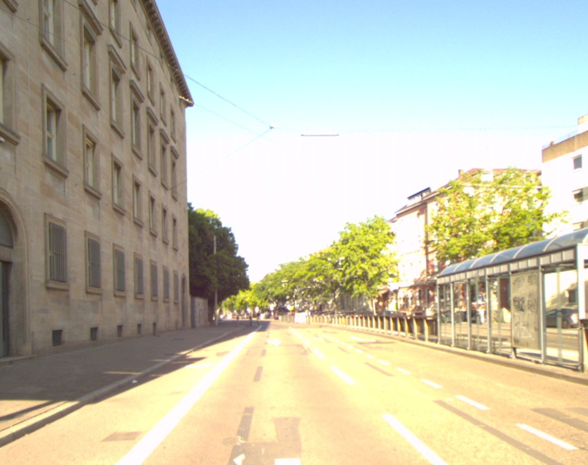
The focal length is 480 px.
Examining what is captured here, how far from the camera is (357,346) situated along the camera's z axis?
65.3 feet

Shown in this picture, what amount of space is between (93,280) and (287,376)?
432 inches

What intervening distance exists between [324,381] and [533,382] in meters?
4.38

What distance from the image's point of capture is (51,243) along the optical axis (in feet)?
51.3

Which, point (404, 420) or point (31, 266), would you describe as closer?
point (404, 420)

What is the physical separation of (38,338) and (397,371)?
10910mm

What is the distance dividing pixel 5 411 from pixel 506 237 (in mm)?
42129

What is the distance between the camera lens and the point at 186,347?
68.4 feet

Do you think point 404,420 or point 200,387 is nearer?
point 404,420

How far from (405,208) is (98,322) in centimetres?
5560

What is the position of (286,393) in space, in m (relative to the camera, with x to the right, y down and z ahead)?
(-0.17, 3.25, 9.23)

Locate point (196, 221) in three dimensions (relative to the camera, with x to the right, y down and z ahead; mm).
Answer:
(-11396, -993, 55303)

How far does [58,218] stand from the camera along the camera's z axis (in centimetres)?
1651

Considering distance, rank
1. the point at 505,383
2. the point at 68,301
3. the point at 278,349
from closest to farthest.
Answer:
the point at 505,383, the point at 68,301, the point at 278,349

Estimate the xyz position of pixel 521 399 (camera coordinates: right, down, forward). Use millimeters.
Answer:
(3890, 2890, 8055)

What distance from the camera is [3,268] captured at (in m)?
13.5

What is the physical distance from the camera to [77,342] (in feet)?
56.1

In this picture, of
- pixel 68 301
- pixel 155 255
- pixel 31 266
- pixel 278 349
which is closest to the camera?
pixel 31 266

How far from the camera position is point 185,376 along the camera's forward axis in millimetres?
12150

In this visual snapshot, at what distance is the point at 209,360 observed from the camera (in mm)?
16171

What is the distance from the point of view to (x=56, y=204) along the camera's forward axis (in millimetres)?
16487

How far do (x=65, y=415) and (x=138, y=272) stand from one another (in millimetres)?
18763

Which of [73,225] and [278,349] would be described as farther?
[278,349]
